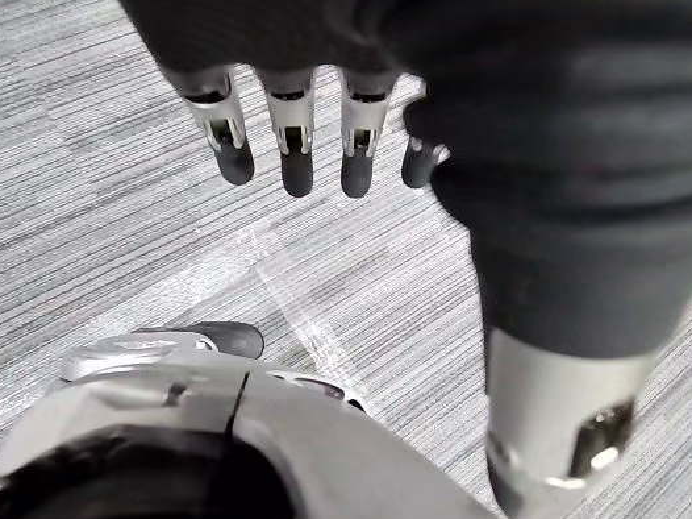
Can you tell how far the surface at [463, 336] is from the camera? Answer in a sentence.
Along the camera's viewing axis, the surface at [463, 336] is 640mm out.
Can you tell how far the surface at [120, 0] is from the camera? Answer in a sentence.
Along the camera's viewing axis, the surface at [120, 0] is 77mm out.
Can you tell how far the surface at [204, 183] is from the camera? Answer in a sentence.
Along the camera's viewing axis, the surface at [204, 183] is 555mm out.
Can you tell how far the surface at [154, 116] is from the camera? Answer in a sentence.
Along the camera's viewing axis, the surface at [154, 116] is 548mm out.
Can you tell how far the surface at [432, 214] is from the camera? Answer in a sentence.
Along the camera's viewing axis, the surface at [432, 214] is 652mm out.
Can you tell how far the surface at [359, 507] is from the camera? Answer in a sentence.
Along the camera's viewing axis, the surface at [359, 507] is 102mm out.
